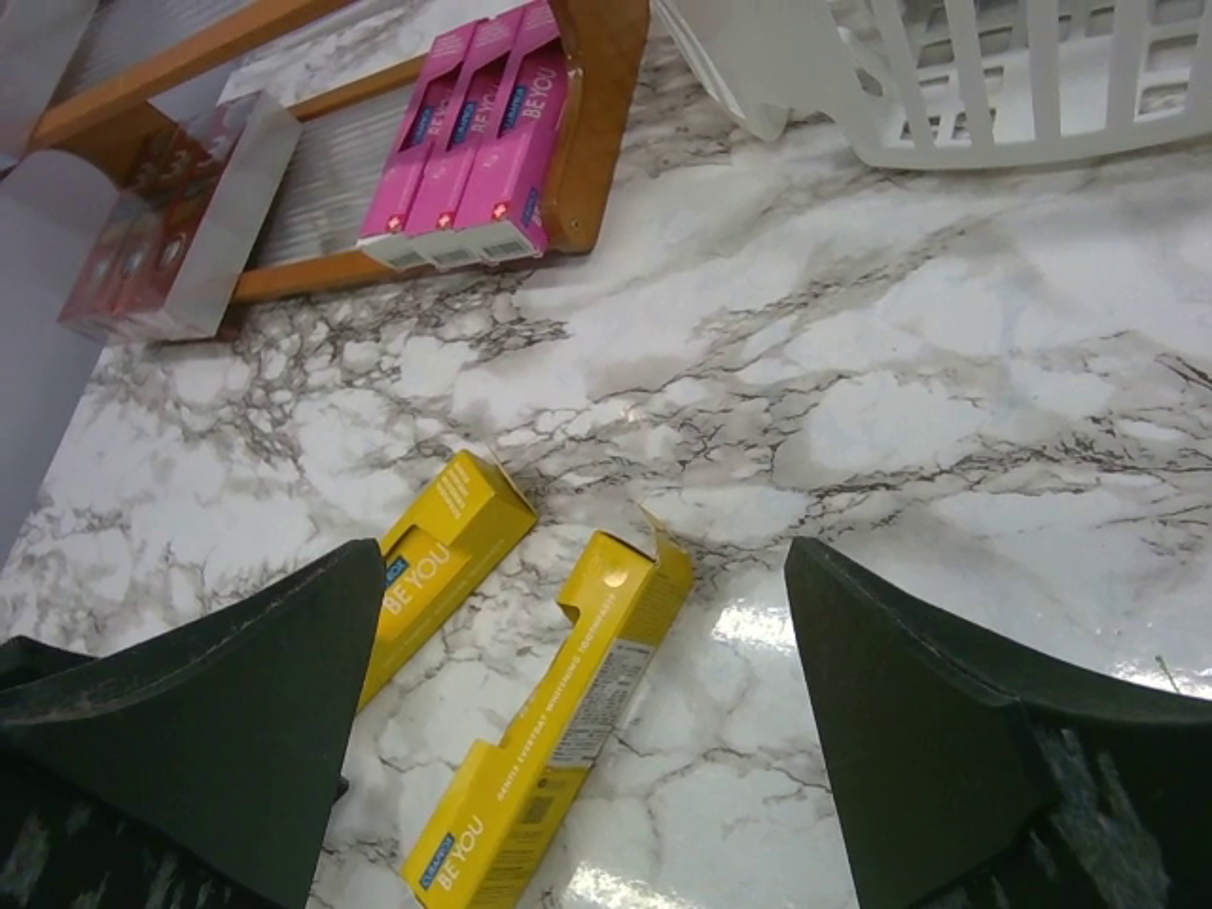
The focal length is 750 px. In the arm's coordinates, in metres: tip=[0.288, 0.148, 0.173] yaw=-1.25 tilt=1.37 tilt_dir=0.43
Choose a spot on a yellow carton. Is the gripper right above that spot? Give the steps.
Yellow carton: at (499, 815)
Where the gripper would land: (809, 677)
Offset right in the picture ≈ -0.113 m
Offset up in the picture ≈ -0.044 m
Picture right, in the arm's axes = (cos(yaw), sin(yaw)) = (cos(-1.25), sin(-1.25)) = (0.315, -0.949)
Picture up, in the arm's axes = (-sin(yaw), cos(yaw)) = (0.949, 0.315)
Move = offset right * picture right + offset up * picture up = -0.113 * (0.315, -0.949) + (-0.044) * (0.949, 0.315) = (-0.077, 0.093) m
New position = tip + move = (0.288, 0.148) + (-0.077, 0.093) = (0.211, 0.241) m
Length of the move = sqrt((-0.077)^2 + 0.093^2) = 0.121 m
Lined up (within 0.02 m)? 0.121 >= 0.02, so no
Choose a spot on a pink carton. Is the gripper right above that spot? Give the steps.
Pink carton: at (385, 241)
Where the gripper would land: (809, 677)
Offset right in the picture ≈ -0.188 m
Offset up in the picture ≈ 0.247 m
Picture right, in the arm's axes = (cos(yaw), sin(yaw)) = (cos(-1.25), sin(-1.25)) = (0.315, -0.949)
Picture up, in the arm's axes = (-sin(yaw), cos(yaw)) = (0.949, 0.315)
Move = offset right * picture right + offset up * picture up = -0.188 * (0.315, -0.949) + 0.247 * (0.949, 0.315) = (0.175, 0.256) m
New position = tip + move = (0.288, 0.148) + (0.175, 0.256) = (0.463, 0.404) m
Length of the move = sqrt(0.175^2 + 0.256^2) = 0.310 m
Lined up (within 0.02 m)? 0.310 >= 0.02, so no
